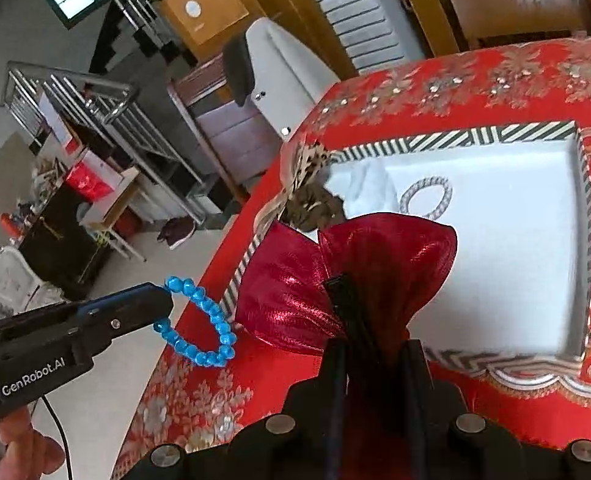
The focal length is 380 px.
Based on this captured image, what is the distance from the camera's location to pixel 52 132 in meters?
2.716

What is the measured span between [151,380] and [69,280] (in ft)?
10.102

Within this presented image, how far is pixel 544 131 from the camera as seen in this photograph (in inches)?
11.10

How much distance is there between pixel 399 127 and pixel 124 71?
3501mm

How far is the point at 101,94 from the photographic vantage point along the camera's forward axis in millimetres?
1989

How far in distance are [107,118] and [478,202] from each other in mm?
2116

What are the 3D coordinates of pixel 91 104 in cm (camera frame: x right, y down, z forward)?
(-126.3, -80.6, 193.3)

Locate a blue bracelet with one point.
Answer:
(200, 326)

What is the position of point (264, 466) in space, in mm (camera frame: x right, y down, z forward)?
(-7, 42, 61)

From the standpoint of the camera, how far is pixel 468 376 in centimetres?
22.7

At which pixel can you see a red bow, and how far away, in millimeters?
(363, 284), 123 millimeters

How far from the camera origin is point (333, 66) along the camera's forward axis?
1154 millimetres

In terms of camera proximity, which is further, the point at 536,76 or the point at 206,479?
the point at 536,76

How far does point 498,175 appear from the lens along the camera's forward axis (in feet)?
1.041

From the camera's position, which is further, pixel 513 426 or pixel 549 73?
pixel 549 73

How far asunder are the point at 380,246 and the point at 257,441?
0.272ft

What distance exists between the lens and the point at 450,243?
12.9 cm

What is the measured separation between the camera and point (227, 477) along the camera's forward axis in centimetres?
5.8
